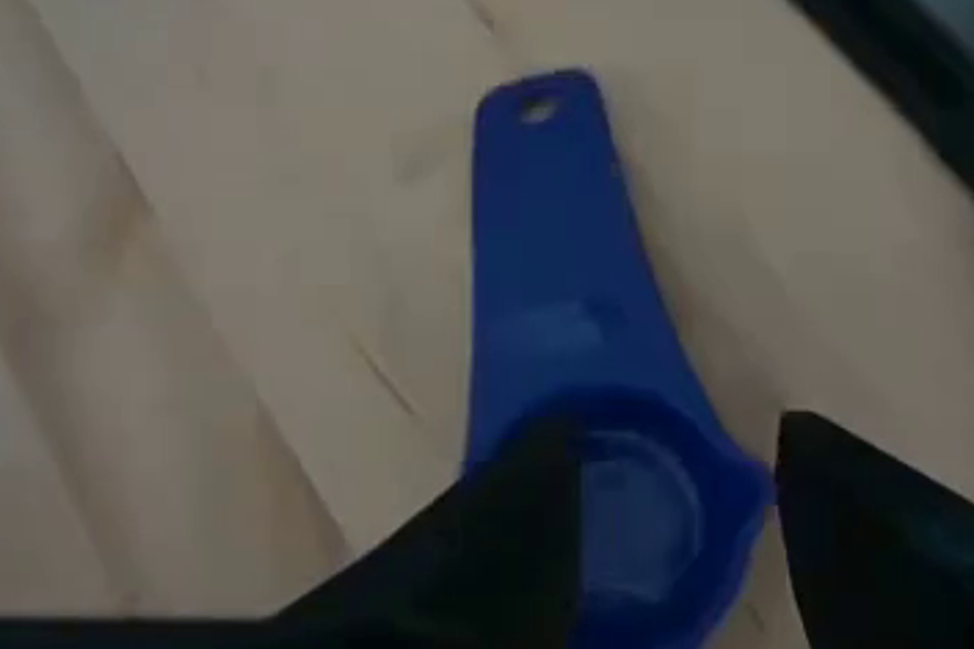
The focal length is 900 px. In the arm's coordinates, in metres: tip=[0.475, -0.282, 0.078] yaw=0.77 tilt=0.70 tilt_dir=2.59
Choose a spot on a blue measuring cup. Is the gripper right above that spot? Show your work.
Blue measuring cup: pixel (608, 523)
Where the gripper would land: (738, 507)
Error right in the picture ≈ -0.025 m
Error up in the picture ≈ -0.002 m
Picture right, in the arm's axes = (cos(yaw), sin(yaw)) = (cos(0.77), sin(0.77)) = (0.718, 0.696)
Picture up, in the arm's axes = (-sin(yaw), cos(yaw)) = (-0.696, 0.718)
Move = error right × picture right + error up × picture up = -0.025 × (0.718, 0.696) + (-0.002) × (-0.696, 0.718) = (-0.017, -0.019) m
Goal = tip + move = (0.475, -0.282) + (-0.017, -0.019) = (0.458, -0.301) m
Distance to move = √((-0.017)² + (-0.019)²) = 0.025 m
Lined up (within 0.02 m)? 0.025 ≥ 0.02, so no
